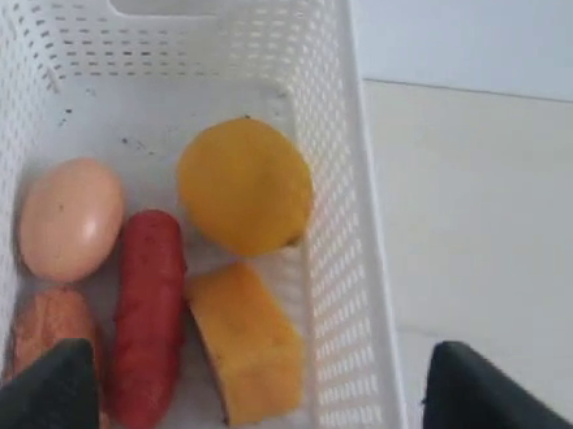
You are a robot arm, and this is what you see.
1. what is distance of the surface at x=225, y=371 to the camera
I'd estimate 24.0 centimeters.
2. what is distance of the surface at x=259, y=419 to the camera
I'd estimate 26.2 centimeters.
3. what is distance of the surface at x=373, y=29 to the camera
I'd estimate 32.0 centimeters.
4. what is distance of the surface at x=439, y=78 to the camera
I'd estimate 35.6 centimeters.
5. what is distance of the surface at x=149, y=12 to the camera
I'd estimate 29.3 centimeters.
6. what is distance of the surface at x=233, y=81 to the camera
I'd estimate 33.9 centimeters.
